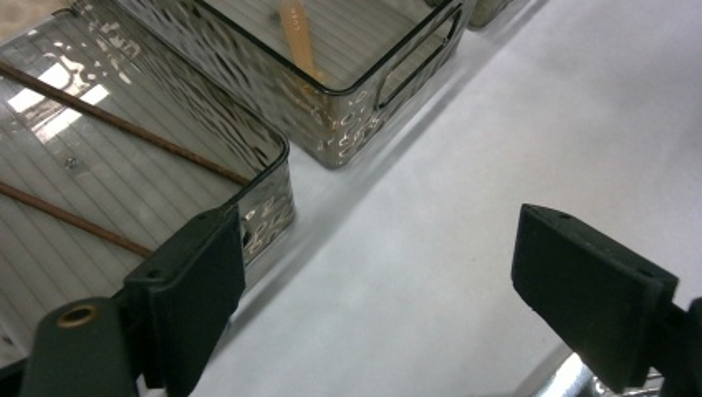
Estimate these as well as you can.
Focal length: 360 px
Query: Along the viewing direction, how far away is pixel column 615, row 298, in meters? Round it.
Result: About 0.07 m from the camera.
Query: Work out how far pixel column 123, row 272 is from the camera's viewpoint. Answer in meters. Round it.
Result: About 0.20 m.
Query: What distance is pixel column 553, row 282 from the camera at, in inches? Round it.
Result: About 3 in from the camera.
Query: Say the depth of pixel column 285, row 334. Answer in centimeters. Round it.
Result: That's 19 cm.
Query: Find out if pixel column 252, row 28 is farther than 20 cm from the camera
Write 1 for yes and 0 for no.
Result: 1
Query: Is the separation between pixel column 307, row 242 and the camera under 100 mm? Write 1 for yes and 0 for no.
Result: 0
